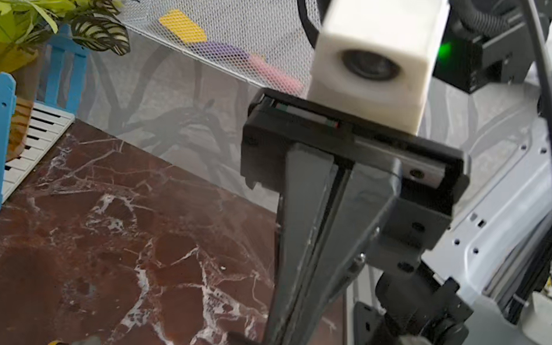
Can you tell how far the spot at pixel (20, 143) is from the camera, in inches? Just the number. 20.7
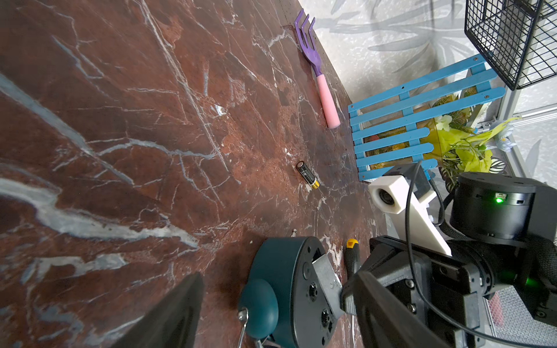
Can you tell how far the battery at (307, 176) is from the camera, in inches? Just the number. 11.3
